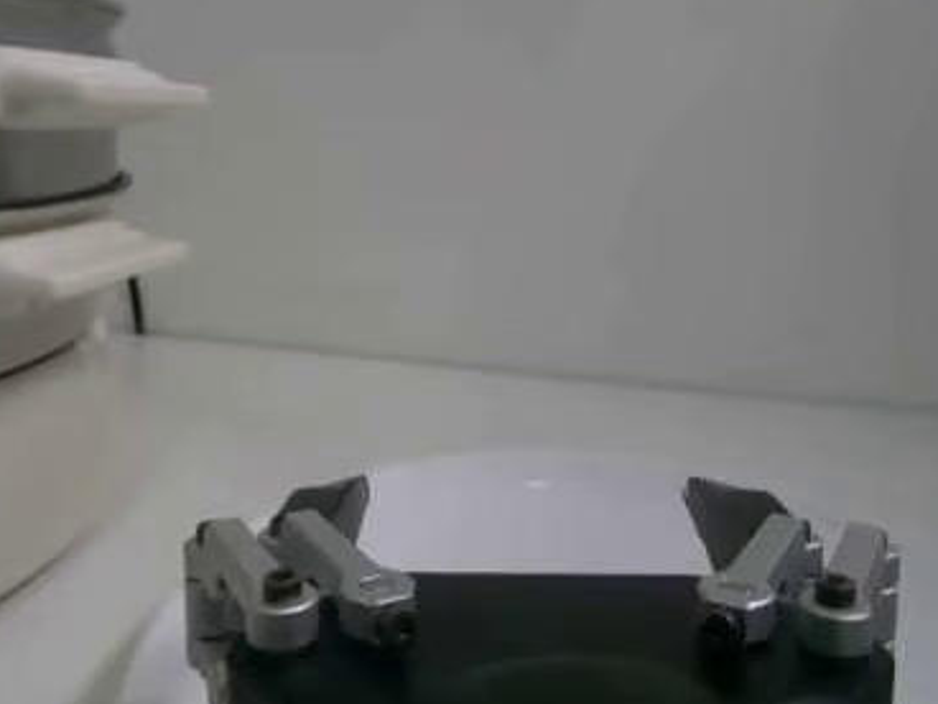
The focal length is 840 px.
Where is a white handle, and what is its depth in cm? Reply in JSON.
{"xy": [3, 85], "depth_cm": 24.6}
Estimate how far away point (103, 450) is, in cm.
36.4
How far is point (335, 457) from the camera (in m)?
0.460
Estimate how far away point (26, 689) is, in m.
0.265
